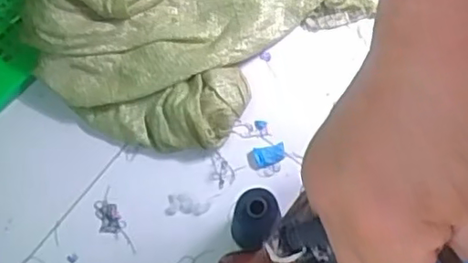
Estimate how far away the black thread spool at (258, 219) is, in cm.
73.0
